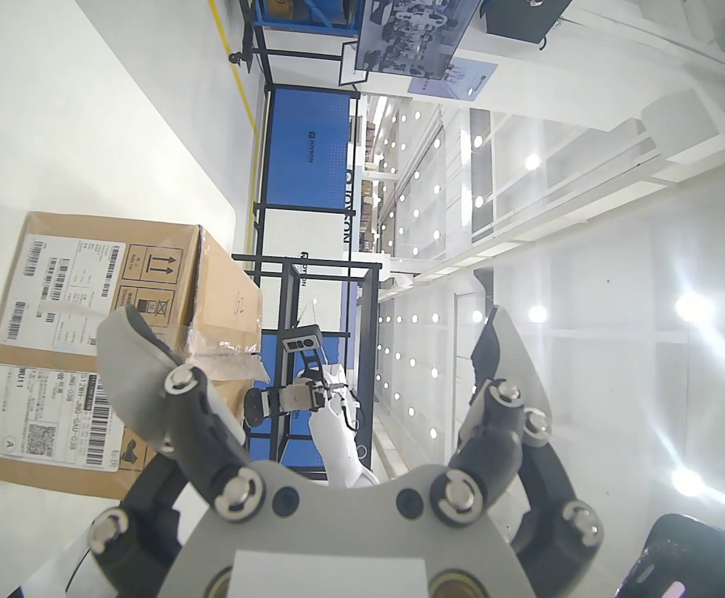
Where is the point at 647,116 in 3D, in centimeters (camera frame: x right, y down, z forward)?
(358.9, -229.1, 344.2)

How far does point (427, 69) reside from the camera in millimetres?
2553

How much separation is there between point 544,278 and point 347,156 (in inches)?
142.67

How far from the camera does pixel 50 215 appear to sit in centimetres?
21.8

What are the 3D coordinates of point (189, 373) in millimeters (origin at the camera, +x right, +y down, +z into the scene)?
(-49, 21, 80)

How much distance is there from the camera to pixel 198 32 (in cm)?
166.3

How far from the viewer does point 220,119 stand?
2.16 m

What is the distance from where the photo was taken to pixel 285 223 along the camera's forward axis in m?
3.29

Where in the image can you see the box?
[98,312]

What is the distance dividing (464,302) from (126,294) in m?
5.74

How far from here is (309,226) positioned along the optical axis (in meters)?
3.32

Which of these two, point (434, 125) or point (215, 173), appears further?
point (434, 125)

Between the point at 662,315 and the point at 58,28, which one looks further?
the point at 662,315

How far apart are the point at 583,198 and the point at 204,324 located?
5.16 metres

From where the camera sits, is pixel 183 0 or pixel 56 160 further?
pixel 183 0

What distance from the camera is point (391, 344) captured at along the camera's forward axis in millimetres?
6974

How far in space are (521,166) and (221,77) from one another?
4495mm

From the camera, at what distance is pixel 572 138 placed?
4050 millimetres
